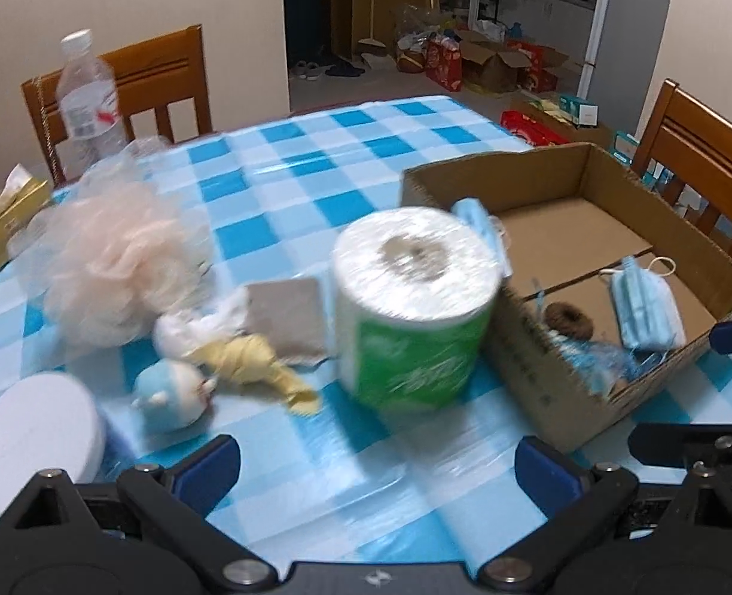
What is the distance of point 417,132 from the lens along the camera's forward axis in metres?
0.611

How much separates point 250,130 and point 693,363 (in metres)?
0.629

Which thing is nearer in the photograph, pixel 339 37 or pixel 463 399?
pixel 463 399

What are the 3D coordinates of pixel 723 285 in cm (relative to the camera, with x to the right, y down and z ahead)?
(34.2, -2.0, 32.6)

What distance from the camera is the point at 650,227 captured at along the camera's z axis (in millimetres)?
399

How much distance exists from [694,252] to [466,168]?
0.245 metres

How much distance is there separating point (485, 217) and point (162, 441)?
0.314 meters

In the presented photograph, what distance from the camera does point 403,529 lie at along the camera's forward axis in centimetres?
23.7

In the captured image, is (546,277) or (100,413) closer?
(100,413)

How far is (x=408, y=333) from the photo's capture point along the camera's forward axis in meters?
0.231

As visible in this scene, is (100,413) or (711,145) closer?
(100,413)

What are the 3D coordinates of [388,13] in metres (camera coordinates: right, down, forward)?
(0.172, -2.435, 3.244)

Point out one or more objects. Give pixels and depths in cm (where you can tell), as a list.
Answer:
- water bottle [84,101]
- green wrapper [416,304]: 23.0 cm
- grey cloth [287,310]: 33.8 cm
- open cardboard box [557,394]: 24.9 cm
- blue face mask [643,310]: 31.2 cm
- gold tissue pack [0,220]

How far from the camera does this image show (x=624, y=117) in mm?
1825

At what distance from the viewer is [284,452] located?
0.892 ft

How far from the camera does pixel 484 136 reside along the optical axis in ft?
2.020

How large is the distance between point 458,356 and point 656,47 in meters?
2.175

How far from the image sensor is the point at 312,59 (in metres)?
3.423
